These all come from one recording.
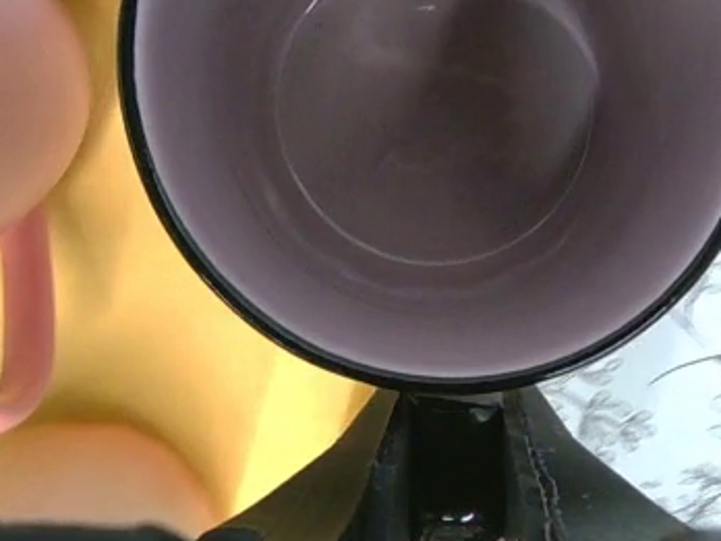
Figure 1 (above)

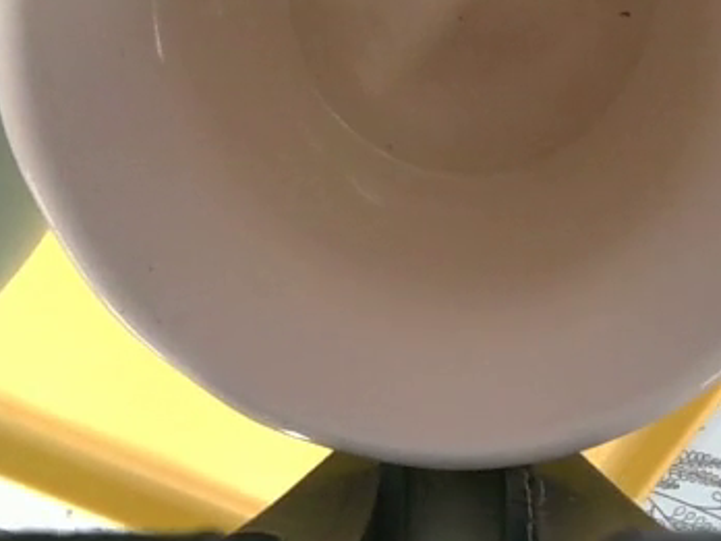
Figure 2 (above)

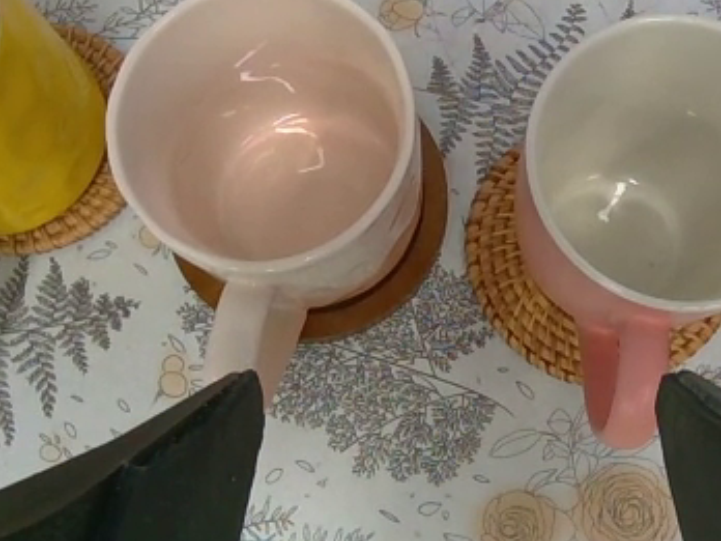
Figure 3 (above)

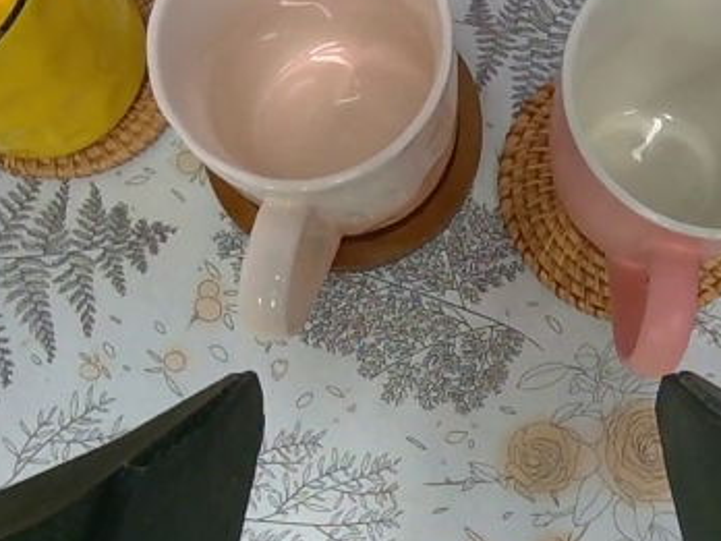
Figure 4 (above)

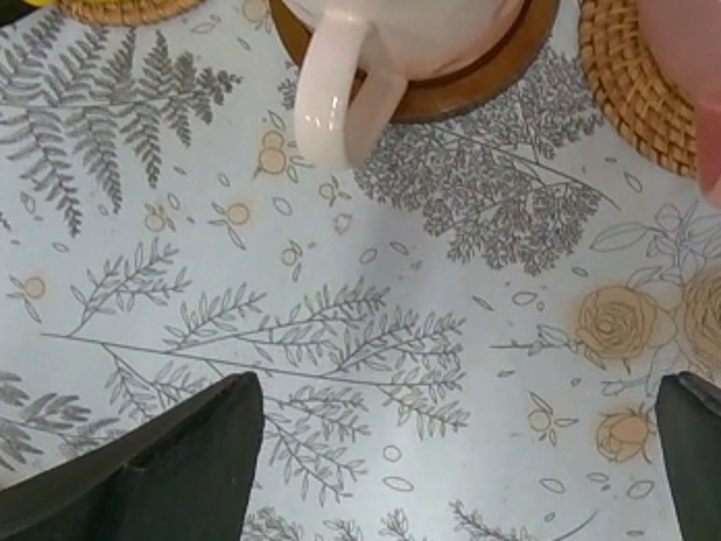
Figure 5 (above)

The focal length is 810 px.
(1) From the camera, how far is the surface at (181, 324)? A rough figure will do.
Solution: 32 cm
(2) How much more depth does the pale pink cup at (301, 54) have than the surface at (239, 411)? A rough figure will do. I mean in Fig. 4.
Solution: 18 cm
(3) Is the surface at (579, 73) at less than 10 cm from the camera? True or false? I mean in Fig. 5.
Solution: false
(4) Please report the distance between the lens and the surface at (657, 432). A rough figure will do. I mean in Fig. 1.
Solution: 26 cm
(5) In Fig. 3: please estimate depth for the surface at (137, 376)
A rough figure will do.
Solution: 32 cm
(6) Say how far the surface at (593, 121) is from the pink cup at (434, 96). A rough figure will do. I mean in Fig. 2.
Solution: 3 cm
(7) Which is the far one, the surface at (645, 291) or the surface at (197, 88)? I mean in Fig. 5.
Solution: the surface at (197, 88)
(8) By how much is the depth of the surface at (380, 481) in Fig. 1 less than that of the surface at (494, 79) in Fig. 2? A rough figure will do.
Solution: 5 cm
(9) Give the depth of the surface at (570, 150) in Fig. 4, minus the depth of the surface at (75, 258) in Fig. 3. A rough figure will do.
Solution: -12 cm
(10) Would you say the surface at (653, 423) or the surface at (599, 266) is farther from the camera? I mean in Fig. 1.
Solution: the surface at (653, 423)
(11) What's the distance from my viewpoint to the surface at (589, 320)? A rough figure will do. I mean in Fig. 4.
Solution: 30 cm
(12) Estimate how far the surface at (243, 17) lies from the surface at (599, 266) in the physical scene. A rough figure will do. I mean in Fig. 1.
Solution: 7 cm
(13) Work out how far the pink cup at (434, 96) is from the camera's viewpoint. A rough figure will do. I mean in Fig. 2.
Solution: 15 cm
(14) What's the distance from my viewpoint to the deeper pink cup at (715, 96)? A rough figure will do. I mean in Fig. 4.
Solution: 27 cm
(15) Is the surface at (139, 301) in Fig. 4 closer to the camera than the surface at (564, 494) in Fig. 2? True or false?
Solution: false
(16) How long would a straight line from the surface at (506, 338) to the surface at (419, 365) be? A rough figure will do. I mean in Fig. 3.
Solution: 3 cm
